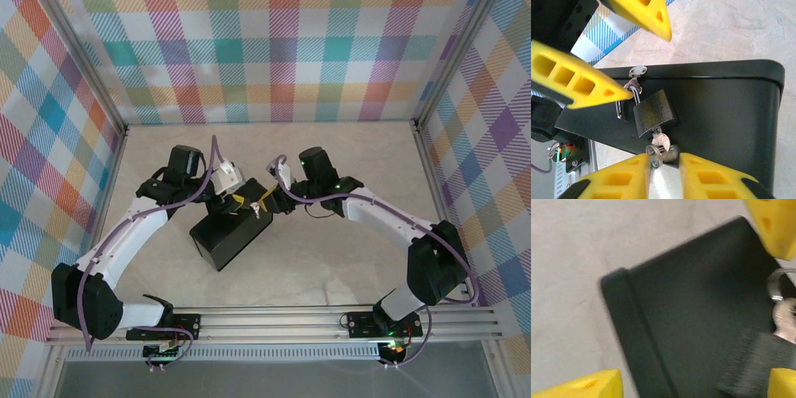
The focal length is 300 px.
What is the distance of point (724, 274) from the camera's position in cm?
14.1

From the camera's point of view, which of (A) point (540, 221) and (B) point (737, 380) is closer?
(B) point (737, 380)

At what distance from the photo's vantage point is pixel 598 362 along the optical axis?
332 millimetres

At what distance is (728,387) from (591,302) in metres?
0.27

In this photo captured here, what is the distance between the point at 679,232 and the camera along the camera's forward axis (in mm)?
363

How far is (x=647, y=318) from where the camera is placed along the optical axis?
5.63 inches

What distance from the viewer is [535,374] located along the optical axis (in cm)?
34.7

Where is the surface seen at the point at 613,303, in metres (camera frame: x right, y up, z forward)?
(-0.024, -0.002, 0.149)

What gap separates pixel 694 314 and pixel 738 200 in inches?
10.50

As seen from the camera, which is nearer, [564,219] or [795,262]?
[795,262]

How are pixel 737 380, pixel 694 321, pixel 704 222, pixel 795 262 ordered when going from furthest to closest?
pixel 704 222 → pixel 795 262 → pixel 694 321 → pixel 737 380

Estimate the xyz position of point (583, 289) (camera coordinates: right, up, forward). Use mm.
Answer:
(-95, 11, 369)

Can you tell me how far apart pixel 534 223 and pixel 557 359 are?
0.665ft

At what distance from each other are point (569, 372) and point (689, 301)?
0.24 meters

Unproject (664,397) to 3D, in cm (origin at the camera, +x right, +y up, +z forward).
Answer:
(0.1, -4.1, 12.8)

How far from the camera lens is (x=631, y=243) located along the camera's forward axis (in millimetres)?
375

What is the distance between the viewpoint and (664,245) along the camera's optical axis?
0.36 metres

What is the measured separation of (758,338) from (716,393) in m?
0.03

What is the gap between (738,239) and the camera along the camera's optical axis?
146 millimetres

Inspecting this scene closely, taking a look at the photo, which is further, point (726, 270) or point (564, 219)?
point (564, 219)

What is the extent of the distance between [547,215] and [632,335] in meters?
0.35

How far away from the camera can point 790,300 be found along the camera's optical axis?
0.12 m

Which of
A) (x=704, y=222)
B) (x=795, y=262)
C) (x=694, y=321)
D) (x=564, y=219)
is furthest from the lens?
(x=564, y=219)
